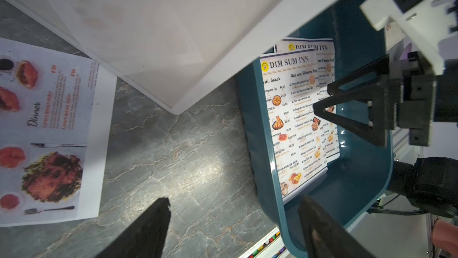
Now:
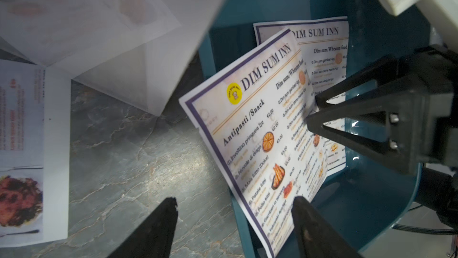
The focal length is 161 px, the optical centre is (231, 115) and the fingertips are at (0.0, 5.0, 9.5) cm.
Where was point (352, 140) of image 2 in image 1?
[343, 121]
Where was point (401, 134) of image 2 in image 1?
[374, 114]
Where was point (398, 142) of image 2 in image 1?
[373, 121]
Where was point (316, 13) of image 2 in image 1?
[310, 35]
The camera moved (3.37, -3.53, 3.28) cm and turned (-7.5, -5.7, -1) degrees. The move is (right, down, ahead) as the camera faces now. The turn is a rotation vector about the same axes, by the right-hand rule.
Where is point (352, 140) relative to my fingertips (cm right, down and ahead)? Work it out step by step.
Match in image 1: (343, 121)
Lens distortion: small
With the camera's turn undone = (343, 121) rotated by (7.5, 5.7, 1) degrees = (369, 102)
Parallax in y = 102 − 140 = -38 px
Pixels from centre = 102 − 115 = -13 px
Depth = (focal length × move down − pixels from centre × move ahead) / parallax = (161 × (-3.53) − (-13) × 3.28) / (-38) = (-568.33 − (-42.64)) / (-38) = -525.69 / (-38) = 13.8 cm
Right of the camera = (x − centre x) × depth / focal length = (352 − 231) × 13.8 / 161 = 10.4 cm
Down from the camera = (y − centre y) × depth / focal length = (140 − 115) × 13.8 / 161 = 2.1 cm
From the fingertips = (right, down, depth) − fingertips = (10.4, 2.1, 13.8) − (0.0, 5.0, 9.5) = (10.4, -2.9, 4.3) cm
Would closing now pinch that exact spot? no
